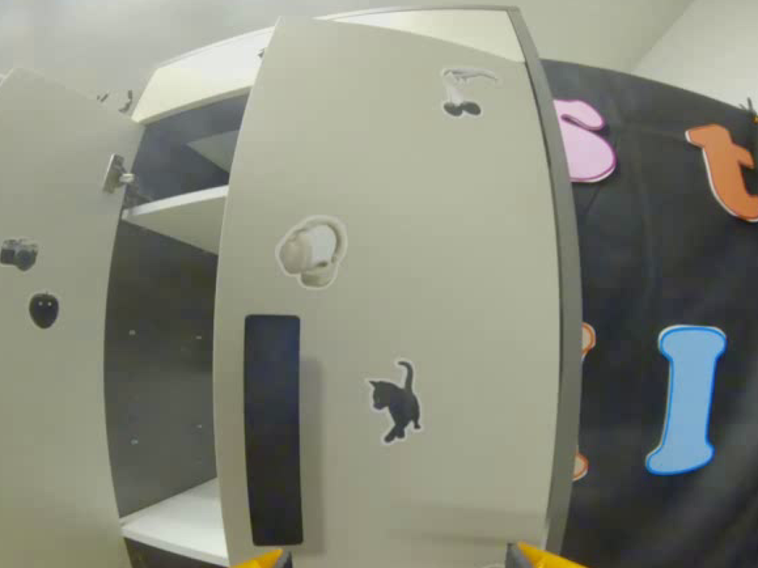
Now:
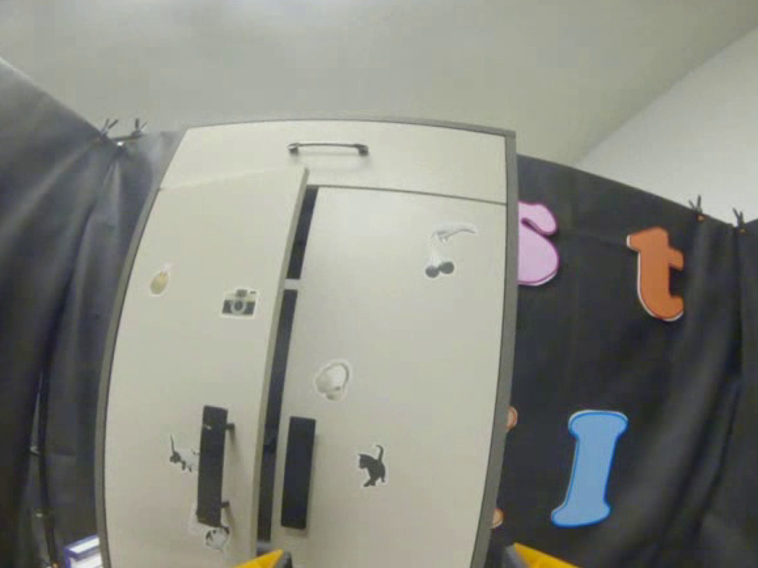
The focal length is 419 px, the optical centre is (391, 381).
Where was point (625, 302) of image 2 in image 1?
[700, 202]
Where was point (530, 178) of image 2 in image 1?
[562, 78]
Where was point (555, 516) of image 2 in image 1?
[651, 462]
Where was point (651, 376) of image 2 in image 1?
[744, 285]
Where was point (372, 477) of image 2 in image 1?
[398, 422]
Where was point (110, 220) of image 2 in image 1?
hidden
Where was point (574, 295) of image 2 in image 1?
[640, 193]
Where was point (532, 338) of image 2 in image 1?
[599, 242]
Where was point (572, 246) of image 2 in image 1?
[627, 141]
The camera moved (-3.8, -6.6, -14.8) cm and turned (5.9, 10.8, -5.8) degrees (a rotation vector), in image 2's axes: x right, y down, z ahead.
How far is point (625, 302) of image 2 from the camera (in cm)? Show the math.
In image 1: (700, 202)
Lens distortion: too large to triangulate
Depth by eye ≈ 88.8 cm
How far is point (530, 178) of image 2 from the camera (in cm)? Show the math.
In image 1: (562, 78)
Lens distortion: too large to triangulate
Depth by eye ≈ 92.2 cm
